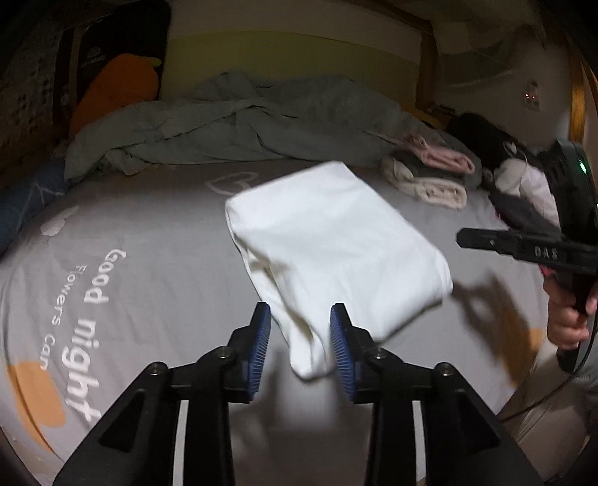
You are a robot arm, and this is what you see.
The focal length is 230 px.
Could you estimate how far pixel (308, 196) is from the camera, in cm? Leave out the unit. 27.4
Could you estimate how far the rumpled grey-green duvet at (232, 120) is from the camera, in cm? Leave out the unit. 63.0
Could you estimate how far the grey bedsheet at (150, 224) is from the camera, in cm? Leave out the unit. 29.4
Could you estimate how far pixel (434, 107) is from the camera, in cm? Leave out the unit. 104.3
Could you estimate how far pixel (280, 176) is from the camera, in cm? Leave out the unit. 49.8
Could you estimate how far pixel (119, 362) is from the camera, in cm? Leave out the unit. 13.2
